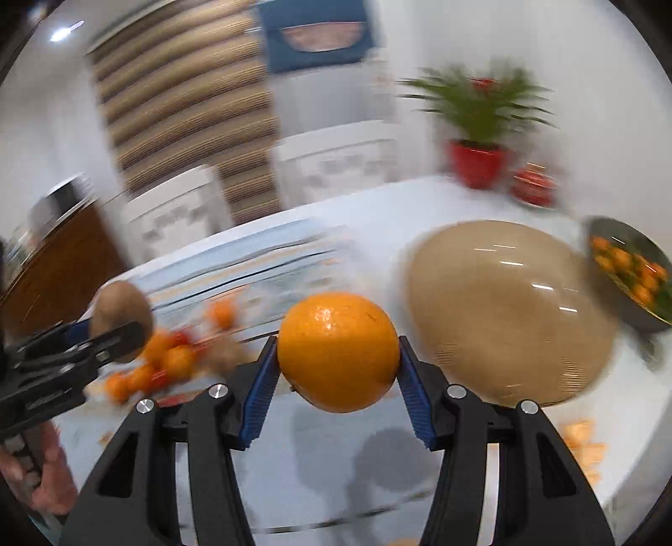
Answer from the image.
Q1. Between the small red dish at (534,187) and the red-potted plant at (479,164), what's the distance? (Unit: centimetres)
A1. The distance is about 14.7 centimetres.

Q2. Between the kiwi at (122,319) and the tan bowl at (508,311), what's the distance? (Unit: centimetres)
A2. The distance is about 39.8 centimetres.

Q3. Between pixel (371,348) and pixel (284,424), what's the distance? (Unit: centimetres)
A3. The distance is about 18.7 centimetres.

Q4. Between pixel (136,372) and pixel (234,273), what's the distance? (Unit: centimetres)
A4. The distance is about 24.0 centimetres.

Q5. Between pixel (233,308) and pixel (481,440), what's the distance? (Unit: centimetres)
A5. The distance is about 34.4 centimetres.

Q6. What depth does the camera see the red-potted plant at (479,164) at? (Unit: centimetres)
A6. Maybe 51.0 centimetres.

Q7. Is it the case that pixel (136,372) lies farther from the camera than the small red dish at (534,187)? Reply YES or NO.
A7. NO

